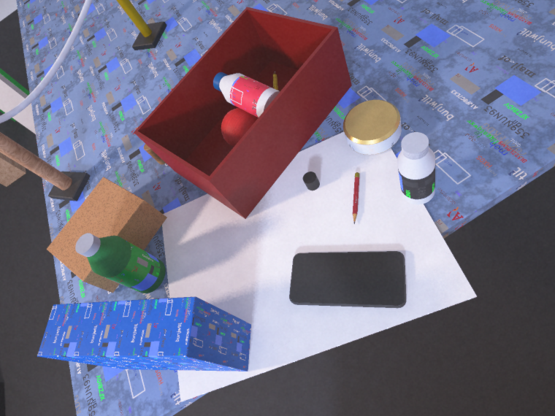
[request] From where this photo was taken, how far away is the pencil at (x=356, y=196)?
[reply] 554 mm
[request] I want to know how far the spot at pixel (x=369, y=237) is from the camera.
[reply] 525 mm
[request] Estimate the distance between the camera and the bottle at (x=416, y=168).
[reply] 453 mm
